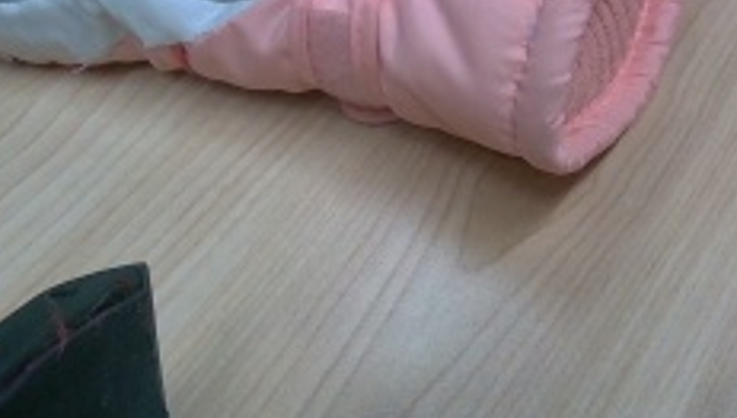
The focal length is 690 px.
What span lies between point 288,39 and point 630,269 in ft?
0.287

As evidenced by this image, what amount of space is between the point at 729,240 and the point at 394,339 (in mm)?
67

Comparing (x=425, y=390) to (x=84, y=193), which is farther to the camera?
(x=84, y=193)

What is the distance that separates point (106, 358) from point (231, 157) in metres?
0.093

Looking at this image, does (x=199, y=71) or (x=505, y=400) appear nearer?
(x=505, y=400)

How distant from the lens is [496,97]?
0.423 feet

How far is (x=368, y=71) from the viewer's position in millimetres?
148

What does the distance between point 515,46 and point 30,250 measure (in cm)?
11.3

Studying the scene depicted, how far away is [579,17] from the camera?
0.404 feet

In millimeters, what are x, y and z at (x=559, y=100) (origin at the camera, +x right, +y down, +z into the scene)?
(35, -20, 125)

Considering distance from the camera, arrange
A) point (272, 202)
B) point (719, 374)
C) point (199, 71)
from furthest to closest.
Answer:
point (199, 71)
point (272, 202)
point (719, 374)

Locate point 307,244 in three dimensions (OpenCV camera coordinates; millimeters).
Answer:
(-12, 7, 145)

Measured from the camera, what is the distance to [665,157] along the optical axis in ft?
0.469

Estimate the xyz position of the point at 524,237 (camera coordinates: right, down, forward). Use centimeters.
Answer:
(3.1, 0.6, 13.6)

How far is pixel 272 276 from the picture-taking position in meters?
0.141

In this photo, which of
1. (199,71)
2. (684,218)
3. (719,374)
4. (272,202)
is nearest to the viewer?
(719,374)

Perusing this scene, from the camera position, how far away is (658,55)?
0.153 meters

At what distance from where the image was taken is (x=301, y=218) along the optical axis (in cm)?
15.0

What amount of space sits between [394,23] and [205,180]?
5.7cm

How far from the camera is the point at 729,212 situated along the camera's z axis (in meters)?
0.131

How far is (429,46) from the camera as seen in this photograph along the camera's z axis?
0.135 meters
